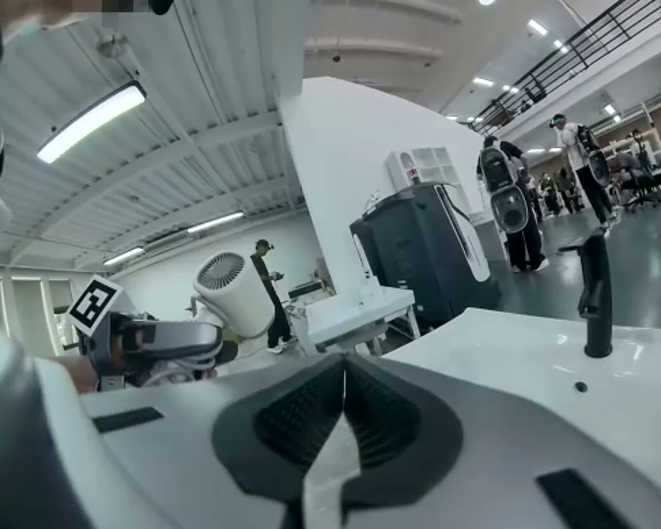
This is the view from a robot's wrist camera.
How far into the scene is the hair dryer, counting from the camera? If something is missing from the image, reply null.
0.21 m
